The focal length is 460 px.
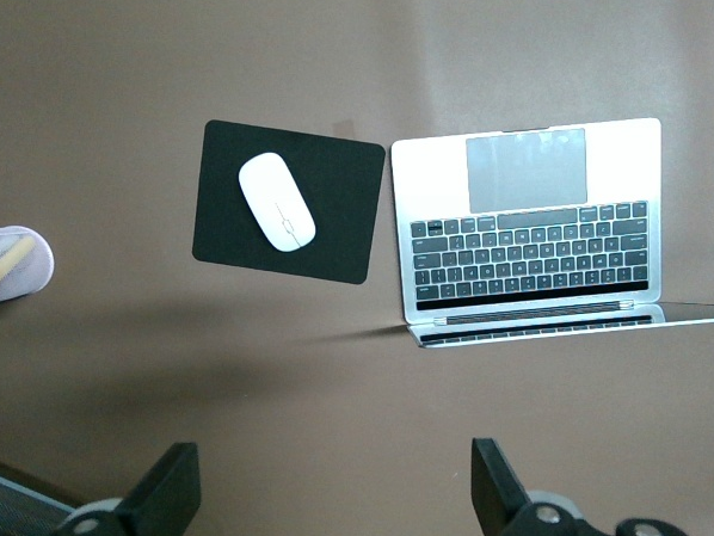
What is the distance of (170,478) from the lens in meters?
0.128

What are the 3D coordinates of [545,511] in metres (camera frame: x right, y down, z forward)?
(0.043, 0.055, 0.103)

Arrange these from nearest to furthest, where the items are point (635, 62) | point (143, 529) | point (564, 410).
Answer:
1. point (143, 529)
2. point (635, 62)
3. point (564, 410)

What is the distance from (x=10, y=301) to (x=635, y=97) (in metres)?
0.765

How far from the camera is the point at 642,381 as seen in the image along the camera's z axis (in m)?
0.547

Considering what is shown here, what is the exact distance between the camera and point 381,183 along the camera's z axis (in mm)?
528

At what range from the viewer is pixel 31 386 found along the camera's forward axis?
1.871ft

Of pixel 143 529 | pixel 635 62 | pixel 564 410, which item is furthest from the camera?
pixel 564 410

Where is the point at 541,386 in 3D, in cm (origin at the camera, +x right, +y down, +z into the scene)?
(22.4, 14.3, 55.2)

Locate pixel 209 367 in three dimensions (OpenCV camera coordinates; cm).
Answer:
(-17.8, 12.0, 56.1)

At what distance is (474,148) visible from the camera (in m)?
0.516

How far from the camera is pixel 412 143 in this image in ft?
1.696

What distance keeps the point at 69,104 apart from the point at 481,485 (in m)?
0.590

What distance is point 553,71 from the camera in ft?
1.669

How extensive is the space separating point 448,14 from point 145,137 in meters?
0.365

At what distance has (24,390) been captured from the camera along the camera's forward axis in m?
0.571

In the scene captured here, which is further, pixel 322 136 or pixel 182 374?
pixel 182 374

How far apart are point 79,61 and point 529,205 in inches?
20.88

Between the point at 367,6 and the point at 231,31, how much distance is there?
0.152 m

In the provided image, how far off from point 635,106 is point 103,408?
0.722 meters

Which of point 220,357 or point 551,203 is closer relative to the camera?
point 551,203

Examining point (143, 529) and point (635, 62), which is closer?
point (143, 529)

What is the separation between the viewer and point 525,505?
0.110m
